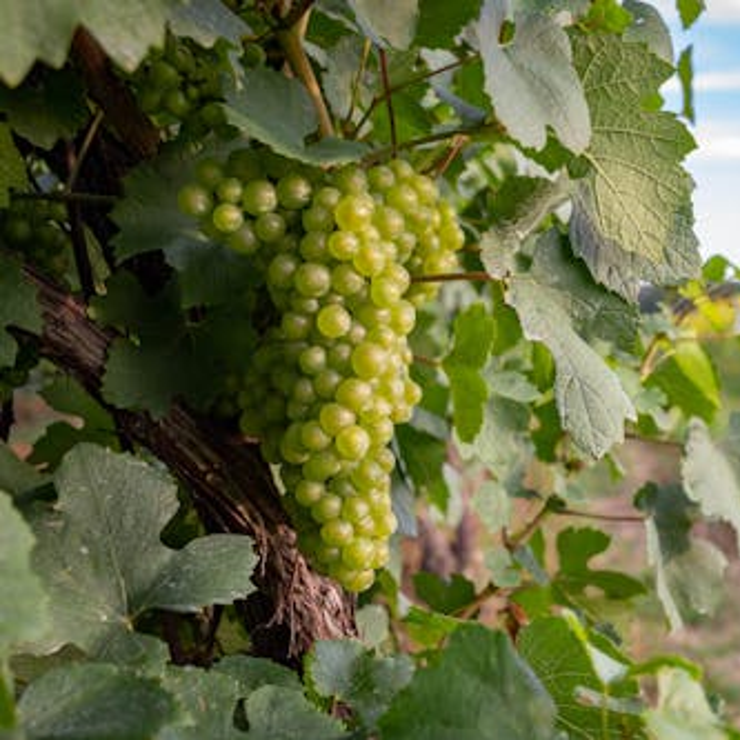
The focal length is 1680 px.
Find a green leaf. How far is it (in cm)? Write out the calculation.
Position in the image: (632, 172)
Edges: (614, 36), (634, 296)
Apparent size = sqrt((634 - 614)^2 + (296 - 36)^2) = 261 px
Physical size: about 11.5 cm
Distance = focal length * physical size / apparent size = 1680 * 11.5 / 261 = 74.0 cm
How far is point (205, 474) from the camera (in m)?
0.726
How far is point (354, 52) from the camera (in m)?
0.760
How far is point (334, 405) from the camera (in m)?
0.693
